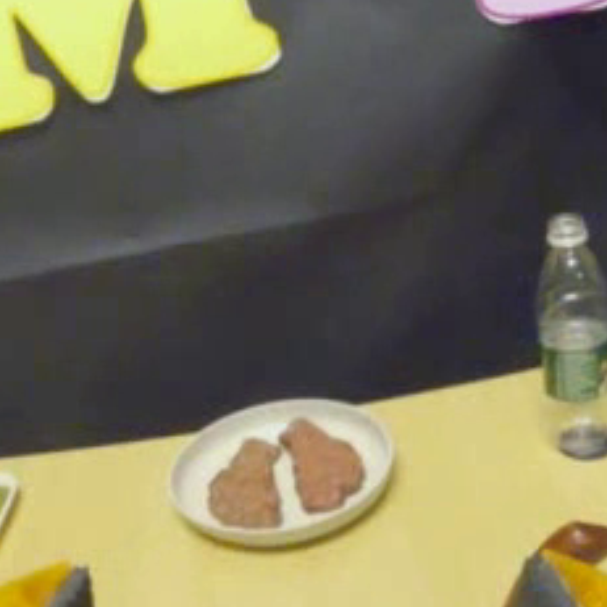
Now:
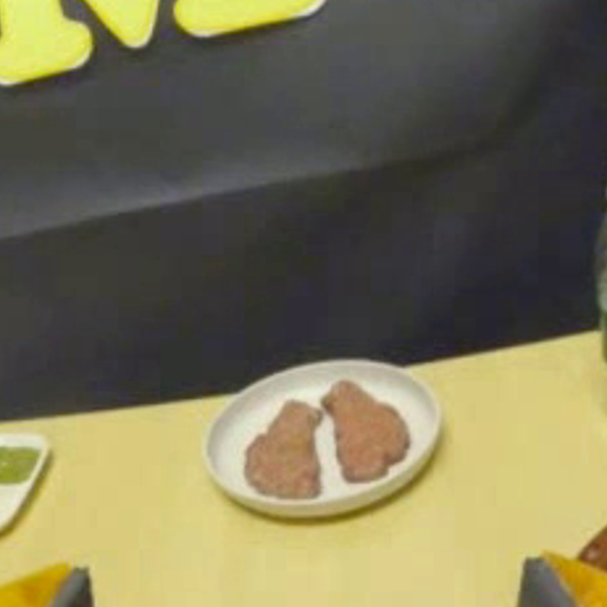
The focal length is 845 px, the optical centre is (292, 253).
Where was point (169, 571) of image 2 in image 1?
[140, 596]
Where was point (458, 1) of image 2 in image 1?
[407, 57]
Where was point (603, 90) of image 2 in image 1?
[544, 140]
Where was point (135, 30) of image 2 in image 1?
[96, 85]
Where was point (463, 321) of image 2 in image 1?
[412, 363]
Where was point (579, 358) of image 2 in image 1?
[523, 394]
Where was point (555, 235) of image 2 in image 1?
[498, 280]
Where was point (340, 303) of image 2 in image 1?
[293, 348]
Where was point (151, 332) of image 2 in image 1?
[110, 374]
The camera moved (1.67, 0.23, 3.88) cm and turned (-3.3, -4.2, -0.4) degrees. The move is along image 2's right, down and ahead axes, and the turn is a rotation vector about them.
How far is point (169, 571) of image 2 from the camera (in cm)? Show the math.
Same point in image 1: (140, 596)
Lens distortion: too large to triangulate
Estimated depth ≈ 58.5 cm
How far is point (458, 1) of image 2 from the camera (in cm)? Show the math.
Same point in image 1: (407, 57)
Lens distortion: too large to triangulate
Estimated depth ≈ 80.0 cm
